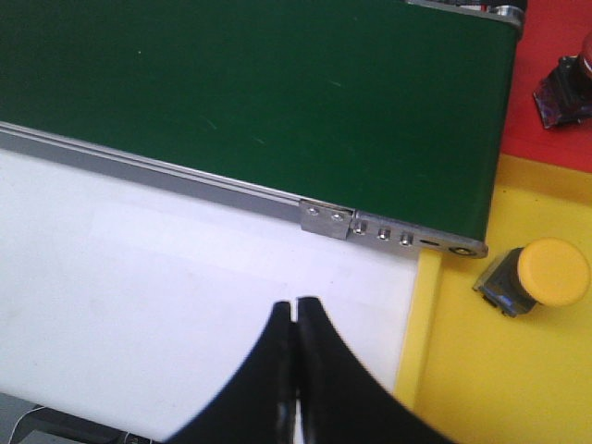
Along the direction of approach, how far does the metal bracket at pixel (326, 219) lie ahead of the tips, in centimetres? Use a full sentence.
Measured along the approach axis, the fingertips are short of the metal bracket at pixel (326, 219) by 17.5 cm.
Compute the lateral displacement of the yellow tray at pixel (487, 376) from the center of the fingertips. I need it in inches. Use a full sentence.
The TCP must translate sideways to align with the yellow tray at pixel (487, 376), by 4.9 in to the right.
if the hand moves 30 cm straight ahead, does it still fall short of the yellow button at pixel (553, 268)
no
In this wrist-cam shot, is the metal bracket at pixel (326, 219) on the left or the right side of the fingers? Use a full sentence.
The metal bracket at pixel (326, 219) lies to the gripper's right.
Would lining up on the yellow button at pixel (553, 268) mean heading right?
yes
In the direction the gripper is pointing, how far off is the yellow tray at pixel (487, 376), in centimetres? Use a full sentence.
The forward distance from the fingertips along the tool axis to the yellow tray at pixel (487, 376) is 15.1 cm.
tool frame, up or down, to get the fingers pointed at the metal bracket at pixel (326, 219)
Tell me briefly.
Shift down.
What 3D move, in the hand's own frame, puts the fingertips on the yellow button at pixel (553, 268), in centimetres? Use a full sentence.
The gripper should go 13.9 cm to the right, 4.7 cm down and 12.8 cm forward.
